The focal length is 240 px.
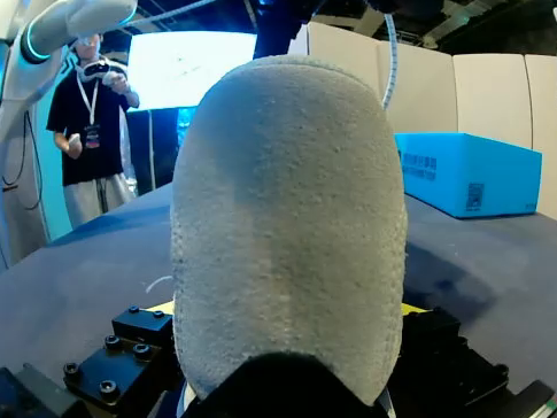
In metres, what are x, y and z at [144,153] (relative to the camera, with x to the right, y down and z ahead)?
(-1.078, -0.443, 1.686)

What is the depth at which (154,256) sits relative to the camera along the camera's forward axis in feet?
0.76

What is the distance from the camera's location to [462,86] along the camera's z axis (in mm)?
1553

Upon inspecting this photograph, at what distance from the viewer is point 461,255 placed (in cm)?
20.5

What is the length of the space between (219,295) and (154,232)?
0.962 ft

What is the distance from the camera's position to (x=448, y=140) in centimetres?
32.7

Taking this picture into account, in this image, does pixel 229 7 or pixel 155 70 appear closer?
pixel 155 70

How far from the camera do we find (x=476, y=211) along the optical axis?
12.38 inches

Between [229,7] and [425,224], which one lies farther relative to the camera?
[229,7]

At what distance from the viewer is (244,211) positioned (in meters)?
0.06

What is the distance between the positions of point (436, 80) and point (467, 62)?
42.1cm

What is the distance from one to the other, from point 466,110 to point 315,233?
8.120ft

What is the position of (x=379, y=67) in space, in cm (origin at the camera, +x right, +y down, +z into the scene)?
(86.1, -122.9, 169.5)

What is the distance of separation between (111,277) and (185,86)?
1763mm

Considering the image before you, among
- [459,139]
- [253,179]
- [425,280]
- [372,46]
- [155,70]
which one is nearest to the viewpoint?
[253,179]

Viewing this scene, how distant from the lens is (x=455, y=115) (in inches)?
66.78

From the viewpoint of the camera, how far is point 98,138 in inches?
34.81

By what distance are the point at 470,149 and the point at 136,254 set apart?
0.49 m

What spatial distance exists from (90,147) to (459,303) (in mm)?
1300

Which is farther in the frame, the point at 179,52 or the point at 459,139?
the point at 179,52

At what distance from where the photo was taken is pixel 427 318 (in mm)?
71

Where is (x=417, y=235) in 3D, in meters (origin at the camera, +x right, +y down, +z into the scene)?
(0.174, 0.034, 0.267)

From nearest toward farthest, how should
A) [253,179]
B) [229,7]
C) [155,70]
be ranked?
[253,179], [155,70], [229,7]
